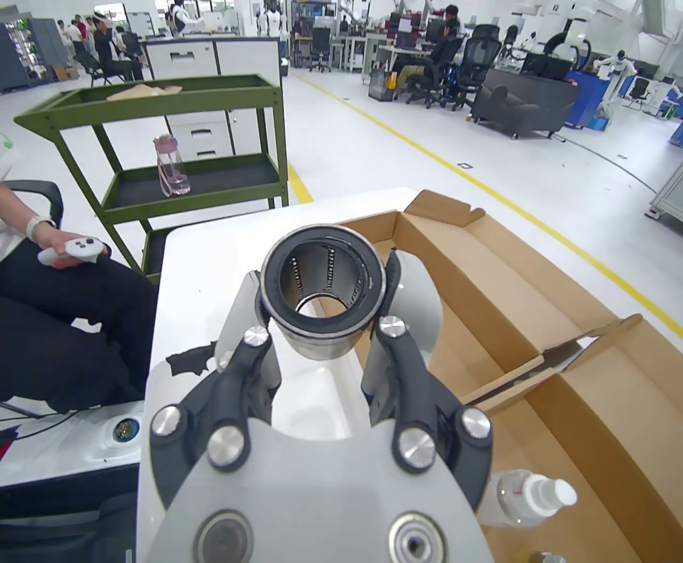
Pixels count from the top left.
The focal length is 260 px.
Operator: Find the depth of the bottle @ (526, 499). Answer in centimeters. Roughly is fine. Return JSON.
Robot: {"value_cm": 15}
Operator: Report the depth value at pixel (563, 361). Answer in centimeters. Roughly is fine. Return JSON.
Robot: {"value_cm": 27}
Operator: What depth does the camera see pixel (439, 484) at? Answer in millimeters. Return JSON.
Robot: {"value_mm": 51}
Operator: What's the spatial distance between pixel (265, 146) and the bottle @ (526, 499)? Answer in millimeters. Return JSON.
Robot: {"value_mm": 1330}
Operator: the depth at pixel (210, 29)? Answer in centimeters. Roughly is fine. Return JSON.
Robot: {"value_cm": 352}
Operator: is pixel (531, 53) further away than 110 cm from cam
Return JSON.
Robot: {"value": true}
